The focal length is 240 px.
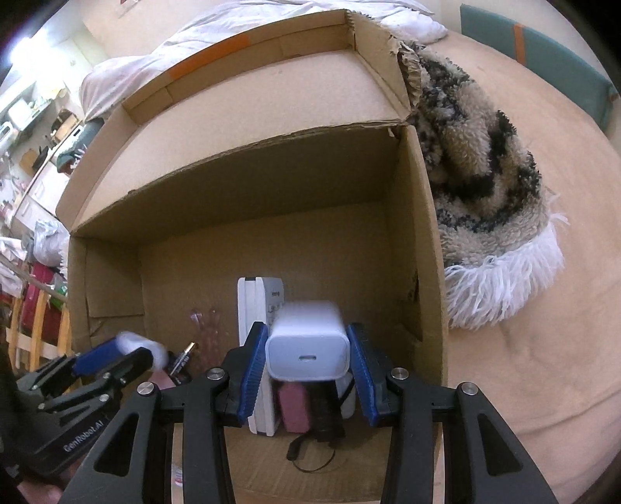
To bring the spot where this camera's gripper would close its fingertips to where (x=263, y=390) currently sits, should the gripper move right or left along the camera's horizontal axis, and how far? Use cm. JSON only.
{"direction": "left", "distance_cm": 3.2}

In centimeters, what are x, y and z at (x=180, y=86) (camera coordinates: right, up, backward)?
(-14.4, 20.5, -18.0)

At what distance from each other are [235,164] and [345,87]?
0.07 meters

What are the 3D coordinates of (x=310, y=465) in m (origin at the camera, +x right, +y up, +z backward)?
(0.001, -0.121, -0.110)

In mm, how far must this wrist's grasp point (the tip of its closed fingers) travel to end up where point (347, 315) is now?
56

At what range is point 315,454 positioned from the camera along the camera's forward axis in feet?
0.40

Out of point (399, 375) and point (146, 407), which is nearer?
point (146, 407)

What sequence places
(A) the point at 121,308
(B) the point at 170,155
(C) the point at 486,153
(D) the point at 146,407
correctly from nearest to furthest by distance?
(D) the point at 146,407, (B) the point at 170,155, (C) the point at 486,153, (A) the point at 121,308

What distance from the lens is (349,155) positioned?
106 mm

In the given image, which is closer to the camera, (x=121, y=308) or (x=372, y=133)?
(x=372, y=133)

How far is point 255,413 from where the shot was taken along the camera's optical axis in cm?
14.6

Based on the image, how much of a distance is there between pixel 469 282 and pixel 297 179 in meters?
0.13

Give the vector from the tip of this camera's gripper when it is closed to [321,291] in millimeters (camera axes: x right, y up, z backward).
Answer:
(8, 19, -54)

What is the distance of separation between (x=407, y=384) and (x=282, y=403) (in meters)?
0.11

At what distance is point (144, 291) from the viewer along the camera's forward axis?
9.00 inches

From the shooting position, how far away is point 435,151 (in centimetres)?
16.1

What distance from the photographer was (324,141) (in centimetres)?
9.4

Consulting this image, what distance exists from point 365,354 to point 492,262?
0.12 m

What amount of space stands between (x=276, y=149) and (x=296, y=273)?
4.29 inches

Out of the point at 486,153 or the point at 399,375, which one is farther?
the point at 486,153

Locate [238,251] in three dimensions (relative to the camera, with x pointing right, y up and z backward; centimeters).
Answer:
(-6.2, 1.5, -20.2)

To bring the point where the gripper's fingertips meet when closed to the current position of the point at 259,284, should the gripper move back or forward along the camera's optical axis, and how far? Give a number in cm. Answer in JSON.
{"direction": "forward", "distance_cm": 2.1}

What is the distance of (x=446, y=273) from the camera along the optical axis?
0.15m

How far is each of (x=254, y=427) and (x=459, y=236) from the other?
0.697 ft

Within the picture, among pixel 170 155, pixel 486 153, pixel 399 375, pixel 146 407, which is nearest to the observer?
pixel 146 407

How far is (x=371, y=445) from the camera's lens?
123 mm

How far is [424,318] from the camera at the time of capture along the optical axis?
9.6 centimetres
